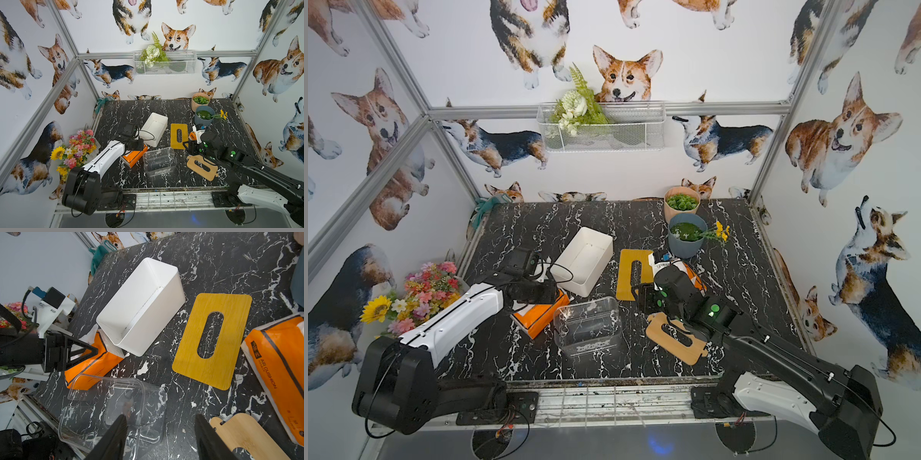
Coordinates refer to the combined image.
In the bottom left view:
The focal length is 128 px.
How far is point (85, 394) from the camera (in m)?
0.39
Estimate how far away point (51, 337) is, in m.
0.25
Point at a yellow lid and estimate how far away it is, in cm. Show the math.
Location: (213, 341)
Opposite edges: (199, 381), (223, 293)
Span in pixels = √((223 - 199)² + (381 - 293)²) = 91 px
Actual span ≈ 20.9 cm
Depth = focal length · actual span / span in pixels = 128 · 20.9 / 91 = 29.4 cm
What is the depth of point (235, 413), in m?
0.23
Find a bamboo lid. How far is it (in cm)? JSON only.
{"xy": [246, 430], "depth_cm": 21.3}
